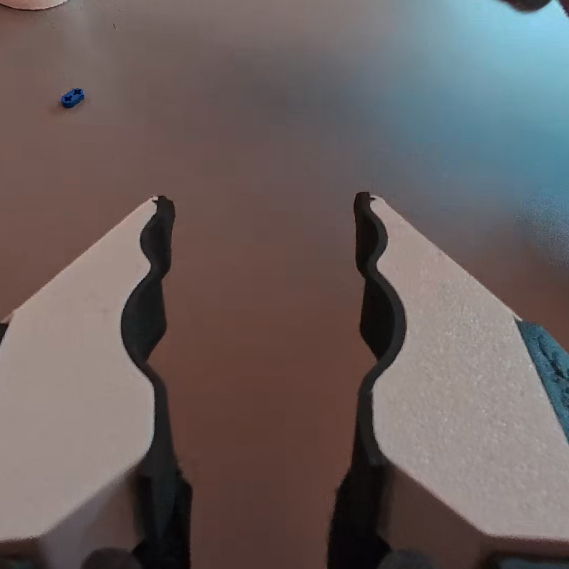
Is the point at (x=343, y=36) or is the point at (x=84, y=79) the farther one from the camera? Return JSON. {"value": "point at (x=343, y=36)"}
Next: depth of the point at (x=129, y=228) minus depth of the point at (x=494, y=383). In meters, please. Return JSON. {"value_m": 0.033}
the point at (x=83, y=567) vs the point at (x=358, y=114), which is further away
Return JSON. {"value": "point at (x=358, y=114)"}
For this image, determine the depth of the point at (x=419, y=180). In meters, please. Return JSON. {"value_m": 0.346}
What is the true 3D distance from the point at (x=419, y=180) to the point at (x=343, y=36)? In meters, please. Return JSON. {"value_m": 0.141}
